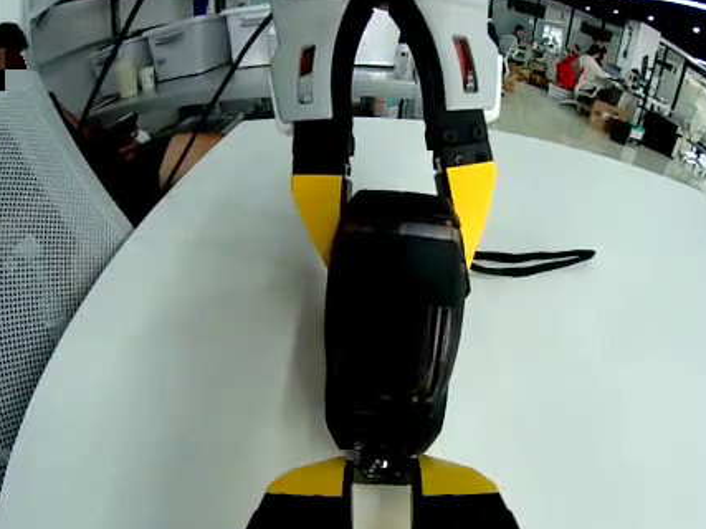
- Does point (167,382) appear deeper in the image than point (128,453)? Format: JSON
- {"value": true}
- So which is further, point (622,100) or point (468,414)? Format: JSON
- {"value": "point (622,100)"}
- Work out how far point (301,15) is from the camera's viewpoint. Measure in centimeters. Format: JSON
- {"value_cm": 11.8}
- I'm trying to tell which is farther from the camera, point (564,33) or point (224,321). Format: JSON
- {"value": "point (564,33)"}
- Find the distance between point (622,100) and point (301,15). Measure in centimeters. Format: JSON
- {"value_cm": 500.2}
- Please give distance of point (468,414) from point (564,33). Measure in centimeters. Format: JSON
- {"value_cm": 634.5}
